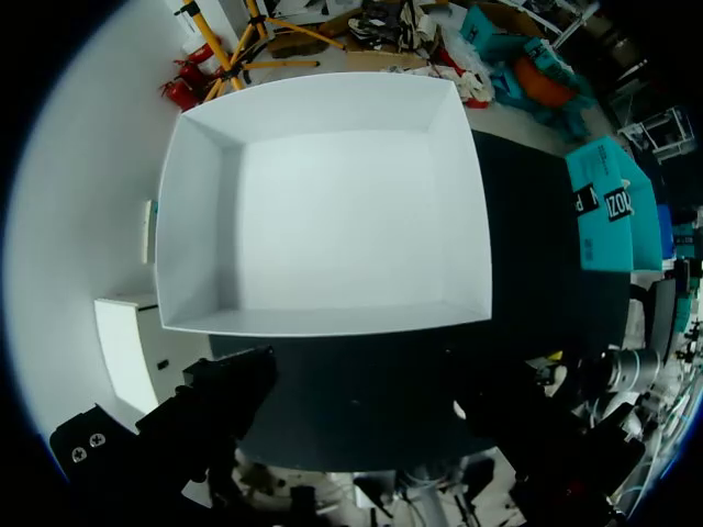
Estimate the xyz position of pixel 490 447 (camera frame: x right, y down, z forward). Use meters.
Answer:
(0.308, 0.412, 0.350)

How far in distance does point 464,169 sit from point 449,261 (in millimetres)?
132

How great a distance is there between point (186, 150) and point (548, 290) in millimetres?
677

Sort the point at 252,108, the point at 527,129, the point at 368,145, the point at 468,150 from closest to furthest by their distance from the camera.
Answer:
the point at 468,150 < the point at 252,108 < the point at 368,145 < the point at 527,129

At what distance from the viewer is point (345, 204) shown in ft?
1.125

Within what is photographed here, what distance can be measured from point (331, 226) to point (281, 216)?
81 mm

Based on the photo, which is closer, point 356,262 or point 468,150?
point 468,150

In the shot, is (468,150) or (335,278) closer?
(468,150)

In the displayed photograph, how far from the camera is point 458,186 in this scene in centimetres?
25.7

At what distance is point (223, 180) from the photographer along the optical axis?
0.341 meters

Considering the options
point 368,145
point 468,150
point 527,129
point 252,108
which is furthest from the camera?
point 527,129

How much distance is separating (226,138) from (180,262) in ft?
0.739

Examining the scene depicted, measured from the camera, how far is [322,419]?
13.73 inches

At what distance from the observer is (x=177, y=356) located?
0.630m

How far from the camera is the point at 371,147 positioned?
34.1 centimetres

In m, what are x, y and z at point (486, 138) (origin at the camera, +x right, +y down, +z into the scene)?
(0.249, -0.253, 0.347)

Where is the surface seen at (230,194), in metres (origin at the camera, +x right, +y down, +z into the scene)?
(-0.218, -0.128, 0.342)

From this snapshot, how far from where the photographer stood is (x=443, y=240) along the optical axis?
333 mm

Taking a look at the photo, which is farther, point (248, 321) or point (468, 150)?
point (248, 321)

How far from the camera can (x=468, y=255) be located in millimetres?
250

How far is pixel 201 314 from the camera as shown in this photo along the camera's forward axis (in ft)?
0.963

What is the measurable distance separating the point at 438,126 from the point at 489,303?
26.0 cm

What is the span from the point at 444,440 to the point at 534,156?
625 mm
